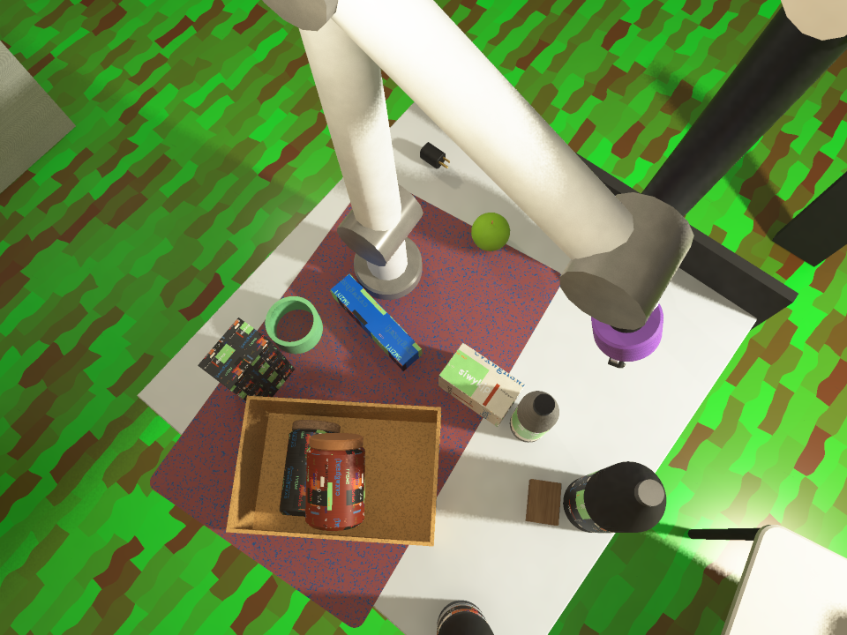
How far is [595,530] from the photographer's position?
92.7cm

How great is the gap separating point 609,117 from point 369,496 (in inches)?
71.26

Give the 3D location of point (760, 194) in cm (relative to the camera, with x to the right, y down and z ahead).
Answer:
(117.3, -42.8, 220.3)

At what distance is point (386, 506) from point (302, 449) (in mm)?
172

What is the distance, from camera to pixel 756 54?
1.946 feet

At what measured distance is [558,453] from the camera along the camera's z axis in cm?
105.8

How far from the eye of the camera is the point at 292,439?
3.279ft

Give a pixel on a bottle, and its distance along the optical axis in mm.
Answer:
[534,416], 929 mm

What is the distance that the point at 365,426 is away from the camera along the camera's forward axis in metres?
1.076

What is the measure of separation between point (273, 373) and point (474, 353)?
0.330 meters

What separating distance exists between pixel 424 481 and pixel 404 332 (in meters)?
0.251

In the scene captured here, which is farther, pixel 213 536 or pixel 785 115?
pixel 785 115

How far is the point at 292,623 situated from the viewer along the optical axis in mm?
1796

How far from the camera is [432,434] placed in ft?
3.507

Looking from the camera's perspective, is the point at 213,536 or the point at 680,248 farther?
the point at 213,536

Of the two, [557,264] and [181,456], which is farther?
[557,264]

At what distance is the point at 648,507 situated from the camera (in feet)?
2.479

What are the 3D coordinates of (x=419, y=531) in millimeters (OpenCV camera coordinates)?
(-6, 344, 1019)
